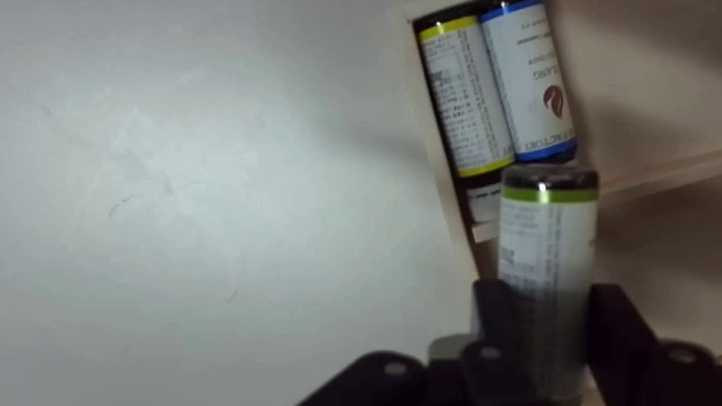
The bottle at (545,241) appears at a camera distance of 15.8 cm.
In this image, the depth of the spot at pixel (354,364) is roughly 12.1 cm.
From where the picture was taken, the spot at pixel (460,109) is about 24.6 cm away.
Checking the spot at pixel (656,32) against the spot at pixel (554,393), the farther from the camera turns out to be the spot at pixel (656,32).
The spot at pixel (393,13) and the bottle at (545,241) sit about 13.8 cm from each other.
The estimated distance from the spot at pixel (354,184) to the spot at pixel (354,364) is 16.3 cm.
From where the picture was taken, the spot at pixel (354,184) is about 28.0 cm away.
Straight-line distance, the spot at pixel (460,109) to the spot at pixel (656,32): 8.5 cm.
